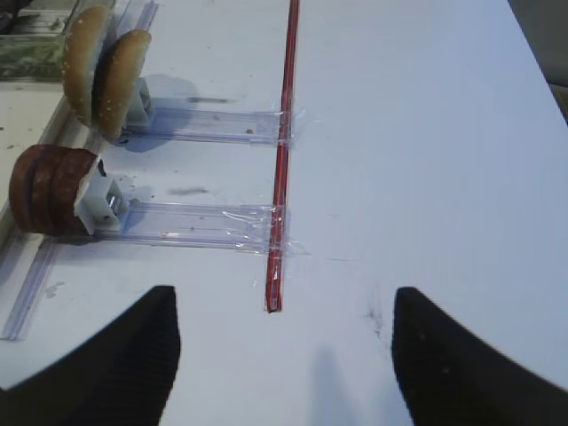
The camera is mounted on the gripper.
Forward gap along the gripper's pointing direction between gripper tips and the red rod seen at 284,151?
around 27.5 centimetres

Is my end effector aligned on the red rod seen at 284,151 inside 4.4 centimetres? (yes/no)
yes

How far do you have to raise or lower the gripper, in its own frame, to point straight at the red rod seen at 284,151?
down by 2.8 centimetres

